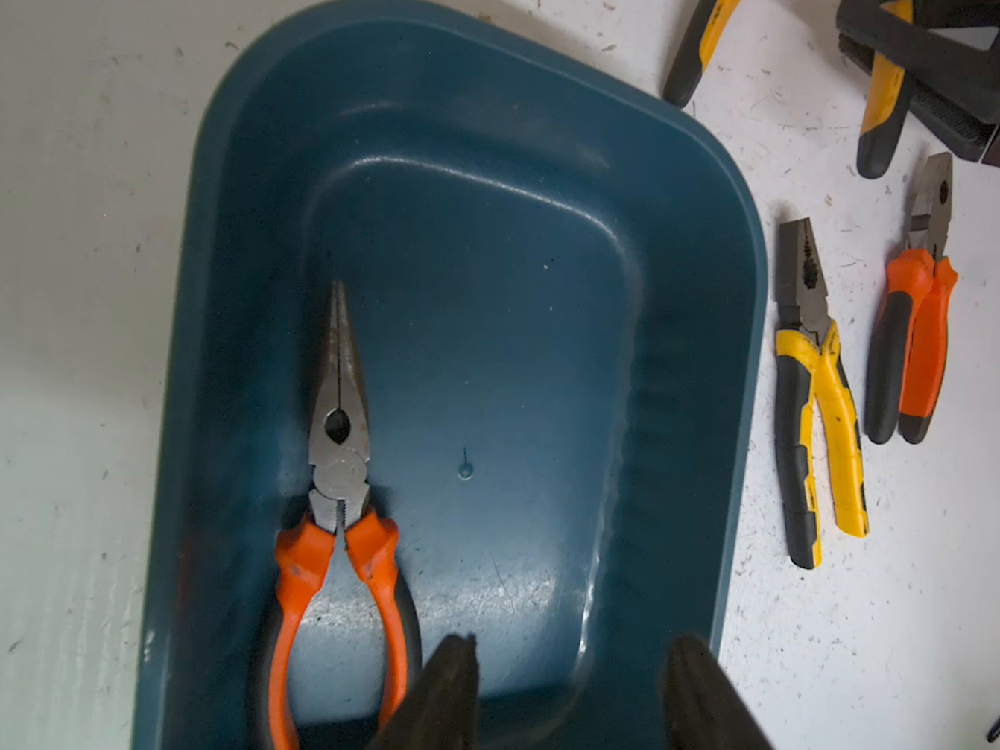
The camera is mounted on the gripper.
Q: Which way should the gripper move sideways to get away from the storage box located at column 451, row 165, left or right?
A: Right
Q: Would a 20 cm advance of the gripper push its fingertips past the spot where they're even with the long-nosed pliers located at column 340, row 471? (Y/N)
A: Y
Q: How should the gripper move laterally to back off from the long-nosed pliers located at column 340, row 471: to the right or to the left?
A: Right
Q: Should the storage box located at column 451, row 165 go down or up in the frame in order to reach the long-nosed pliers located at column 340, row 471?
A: Down
